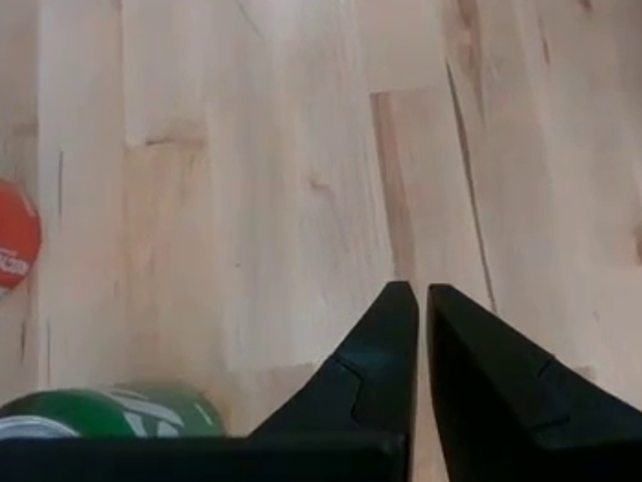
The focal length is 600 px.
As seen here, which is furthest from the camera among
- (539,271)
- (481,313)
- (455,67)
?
(455,67)

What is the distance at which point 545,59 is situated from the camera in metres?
0.312

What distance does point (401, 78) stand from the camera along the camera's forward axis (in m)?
0.317

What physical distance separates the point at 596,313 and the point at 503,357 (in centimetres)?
23.9

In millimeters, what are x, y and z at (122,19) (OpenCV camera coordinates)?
(-110, -124, 339)

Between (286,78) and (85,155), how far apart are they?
4.45 inches

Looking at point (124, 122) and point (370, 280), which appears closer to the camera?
point (370, 280)

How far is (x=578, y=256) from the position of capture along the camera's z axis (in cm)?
29.0

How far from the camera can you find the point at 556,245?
29.2 cm

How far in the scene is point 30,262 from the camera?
1.016 feet

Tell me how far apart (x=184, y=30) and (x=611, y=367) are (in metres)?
0.284

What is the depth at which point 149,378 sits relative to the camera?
298 mm

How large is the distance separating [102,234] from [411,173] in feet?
0.527

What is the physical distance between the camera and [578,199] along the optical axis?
29.5cm

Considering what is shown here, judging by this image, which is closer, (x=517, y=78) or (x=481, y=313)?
(x=481, y=313)

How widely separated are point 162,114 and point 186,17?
0.059 meters

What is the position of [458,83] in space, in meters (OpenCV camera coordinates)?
(0.075, -0.085, 0.314)

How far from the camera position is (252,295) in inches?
11.88

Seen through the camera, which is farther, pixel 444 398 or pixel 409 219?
pixel 409 219

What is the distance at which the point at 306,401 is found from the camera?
66 mm

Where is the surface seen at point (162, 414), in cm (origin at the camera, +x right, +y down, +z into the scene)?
(-5.5, 6.1, 22.0)

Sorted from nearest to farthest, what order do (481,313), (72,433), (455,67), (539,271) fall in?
(481,313), (72,433), (539,271), (455,67)
